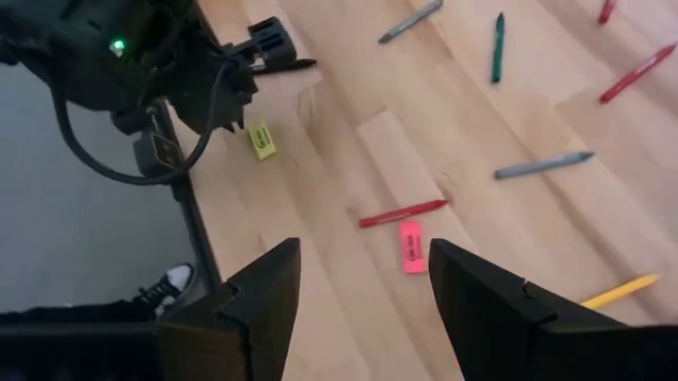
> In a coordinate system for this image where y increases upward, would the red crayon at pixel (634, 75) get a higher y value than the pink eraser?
yes
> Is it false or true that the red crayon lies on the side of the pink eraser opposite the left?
true
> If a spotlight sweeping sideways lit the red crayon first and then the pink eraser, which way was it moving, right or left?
left
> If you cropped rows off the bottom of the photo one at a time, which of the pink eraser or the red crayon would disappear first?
the pink eraser
